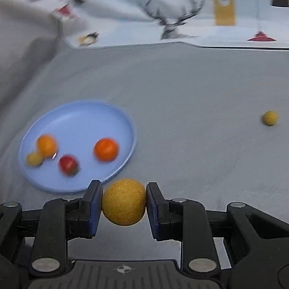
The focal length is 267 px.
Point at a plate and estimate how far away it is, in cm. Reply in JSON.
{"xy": [84, 118], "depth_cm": 47.6}
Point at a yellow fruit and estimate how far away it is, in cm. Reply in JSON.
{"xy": [123, 201], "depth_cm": 12.5}
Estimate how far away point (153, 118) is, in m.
0.468
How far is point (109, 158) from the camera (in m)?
0.395
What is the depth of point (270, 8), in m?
0.594
